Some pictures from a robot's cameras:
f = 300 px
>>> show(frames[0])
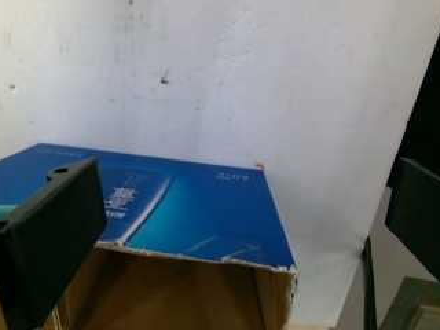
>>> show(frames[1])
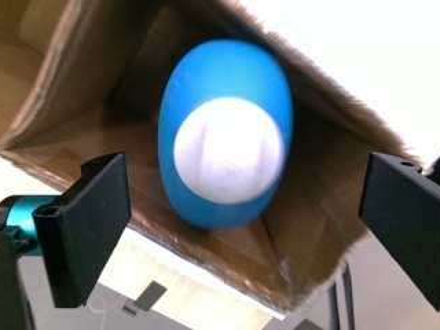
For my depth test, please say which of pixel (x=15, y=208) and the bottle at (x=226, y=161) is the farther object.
the bottle at (x=226, y=161)

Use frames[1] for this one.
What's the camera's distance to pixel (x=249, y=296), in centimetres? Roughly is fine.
roughly 15 cm

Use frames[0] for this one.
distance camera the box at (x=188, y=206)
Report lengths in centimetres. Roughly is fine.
roughly 23 cm

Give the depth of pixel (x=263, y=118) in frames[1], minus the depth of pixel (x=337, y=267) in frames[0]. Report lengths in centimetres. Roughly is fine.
-28 cm

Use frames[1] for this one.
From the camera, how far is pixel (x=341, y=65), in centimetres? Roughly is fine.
roughly 27 cm

